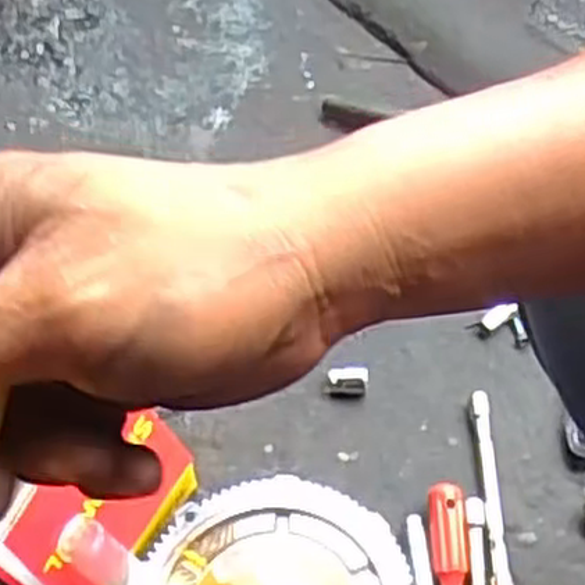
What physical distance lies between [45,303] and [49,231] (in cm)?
2.1

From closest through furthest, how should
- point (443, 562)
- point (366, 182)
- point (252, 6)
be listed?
point (366, 182) < point (443, 562) < point (252, 6)

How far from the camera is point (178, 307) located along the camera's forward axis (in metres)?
0.232

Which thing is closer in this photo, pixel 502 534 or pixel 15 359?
pixel 15 359

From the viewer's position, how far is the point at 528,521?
708mm

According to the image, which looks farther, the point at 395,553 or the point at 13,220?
the point at 395,553

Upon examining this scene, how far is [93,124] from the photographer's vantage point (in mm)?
950

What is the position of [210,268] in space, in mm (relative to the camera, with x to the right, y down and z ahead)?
(-19, -6, 235)

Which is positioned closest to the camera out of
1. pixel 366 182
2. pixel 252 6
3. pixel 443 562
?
pixel 366 182

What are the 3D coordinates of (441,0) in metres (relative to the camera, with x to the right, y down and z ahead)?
(0.153, -0.299, 1.003)

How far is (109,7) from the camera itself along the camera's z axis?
40.53 inches

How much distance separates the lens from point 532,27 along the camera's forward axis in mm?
1019

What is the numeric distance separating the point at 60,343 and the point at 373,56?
826 millimetres

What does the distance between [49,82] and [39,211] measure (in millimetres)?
777

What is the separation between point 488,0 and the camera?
1.031 m

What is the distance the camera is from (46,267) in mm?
228

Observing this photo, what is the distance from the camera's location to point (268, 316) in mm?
249

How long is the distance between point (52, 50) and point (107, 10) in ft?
0.242

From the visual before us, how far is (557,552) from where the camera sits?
0.699 m

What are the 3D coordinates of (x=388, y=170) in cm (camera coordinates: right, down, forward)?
(2.6, -3.3, 26.3)

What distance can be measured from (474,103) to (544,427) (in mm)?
506

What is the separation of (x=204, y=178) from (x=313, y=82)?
2.469 feet

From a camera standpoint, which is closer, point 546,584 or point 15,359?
point 15,359
